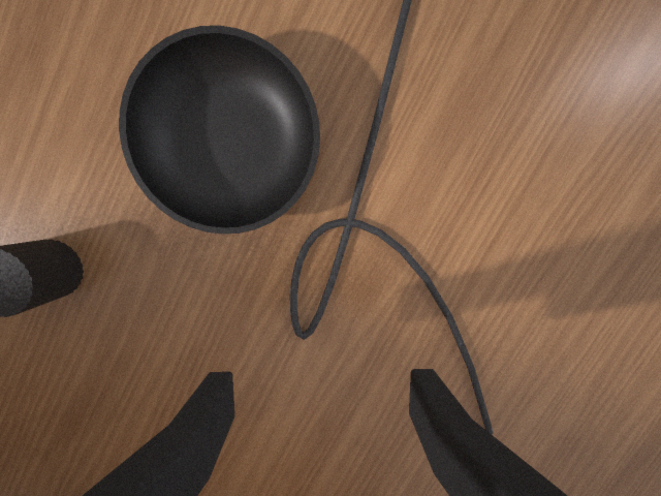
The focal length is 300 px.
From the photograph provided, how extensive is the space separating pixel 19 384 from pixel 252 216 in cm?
17.5

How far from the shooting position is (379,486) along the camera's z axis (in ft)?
0.635

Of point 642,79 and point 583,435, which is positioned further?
point 583,435

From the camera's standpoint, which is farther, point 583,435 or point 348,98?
point 583,435

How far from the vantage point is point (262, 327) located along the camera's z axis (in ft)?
0.569

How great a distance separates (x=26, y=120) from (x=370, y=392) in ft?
0.783

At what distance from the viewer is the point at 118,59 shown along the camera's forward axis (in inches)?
5.84

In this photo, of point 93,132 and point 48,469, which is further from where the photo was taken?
point 48,469

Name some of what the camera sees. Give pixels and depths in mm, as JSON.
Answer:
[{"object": "bowl", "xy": [219, 129], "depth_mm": 151}, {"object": "cap", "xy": [36, 274], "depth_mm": 138}]

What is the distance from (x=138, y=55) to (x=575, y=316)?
28.2cm

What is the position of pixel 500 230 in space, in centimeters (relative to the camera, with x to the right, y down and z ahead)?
(9.7, -1.0, 16.9)

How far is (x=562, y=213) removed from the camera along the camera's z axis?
6.63 inches

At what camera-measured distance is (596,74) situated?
157mm

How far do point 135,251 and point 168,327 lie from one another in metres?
0.047

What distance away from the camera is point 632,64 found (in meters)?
0.157

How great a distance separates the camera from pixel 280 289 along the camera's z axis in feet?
0.558

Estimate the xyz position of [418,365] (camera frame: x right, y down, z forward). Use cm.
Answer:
(5.4, 7.1, 18.1)

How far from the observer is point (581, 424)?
19.1 cm
